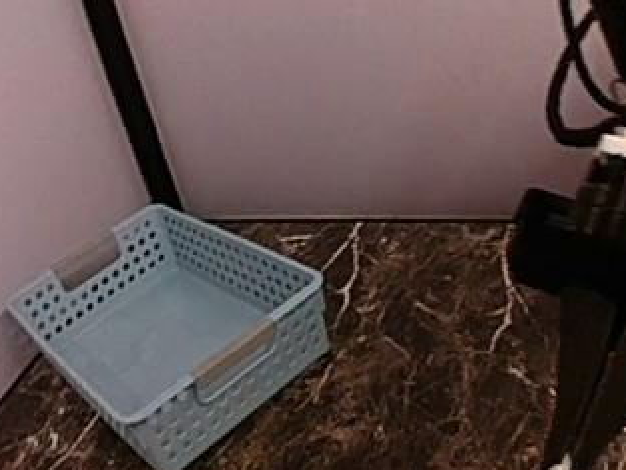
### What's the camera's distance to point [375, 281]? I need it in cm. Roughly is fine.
roughly 69 centimeters

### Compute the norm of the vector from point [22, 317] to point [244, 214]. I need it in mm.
roughly 406 millimeters

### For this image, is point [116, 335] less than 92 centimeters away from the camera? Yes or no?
yes

